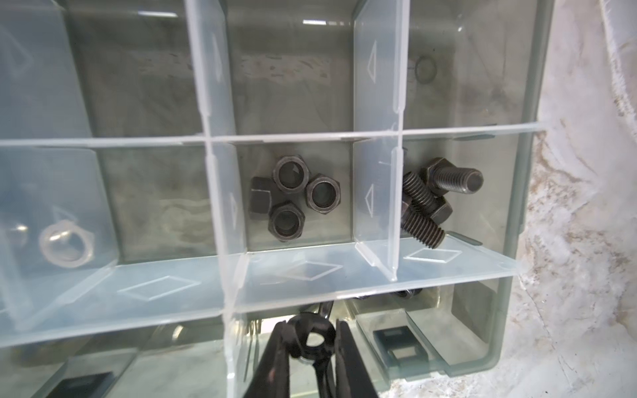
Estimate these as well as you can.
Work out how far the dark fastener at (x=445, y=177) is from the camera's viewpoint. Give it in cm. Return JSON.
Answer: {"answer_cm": 13.3}
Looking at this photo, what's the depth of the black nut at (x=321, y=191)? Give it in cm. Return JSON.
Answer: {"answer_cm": 13.6}
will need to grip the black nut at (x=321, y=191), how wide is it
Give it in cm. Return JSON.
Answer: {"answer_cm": 2.2}
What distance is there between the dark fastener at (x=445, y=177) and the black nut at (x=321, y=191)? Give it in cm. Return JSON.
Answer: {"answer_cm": 7.5}
